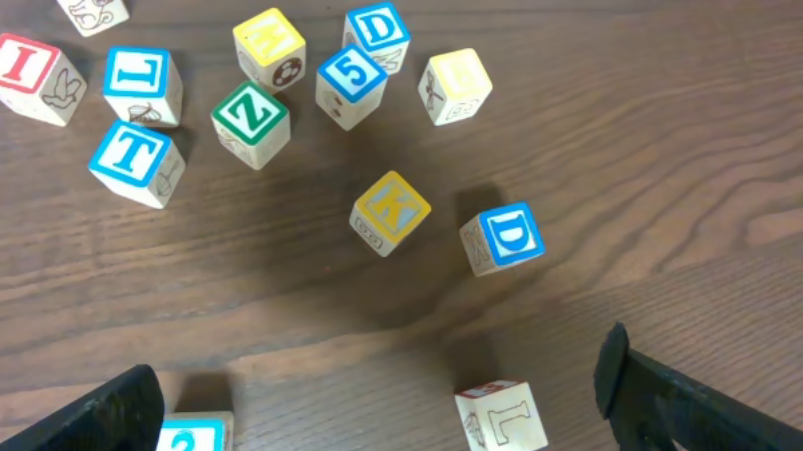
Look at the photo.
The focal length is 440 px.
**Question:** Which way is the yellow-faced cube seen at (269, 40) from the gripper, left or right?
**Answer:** Left.

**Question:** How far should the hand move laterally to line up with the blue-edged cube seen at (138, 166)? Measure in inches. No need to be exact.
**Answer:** Left by 4 in.

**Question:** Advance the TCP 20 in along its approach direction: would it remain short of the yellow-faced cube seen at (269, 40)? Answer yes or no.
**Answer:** No.

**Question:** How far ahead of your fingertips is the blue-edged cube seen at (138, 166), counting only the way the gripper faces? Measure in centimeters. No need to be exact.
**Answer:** About 13 cm.

